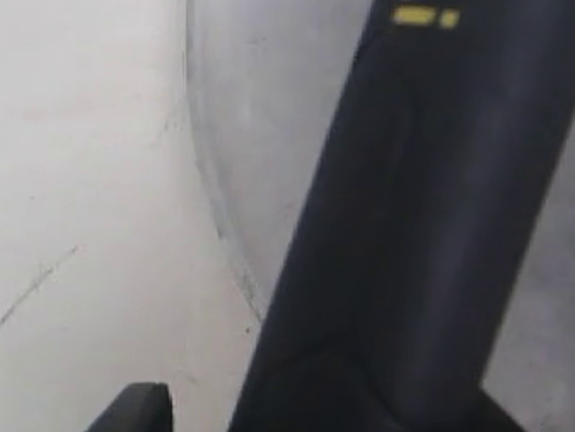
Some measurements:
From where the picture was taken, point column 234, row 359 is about 7.8 in away.
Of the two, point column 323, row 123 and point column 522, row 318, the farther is point column 323, row 123.
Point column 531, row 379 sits 5.2 in from the camera.
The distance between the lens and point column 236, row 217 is 7.2 in.
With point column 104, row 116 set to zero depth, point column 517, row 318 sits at -4.8 in.
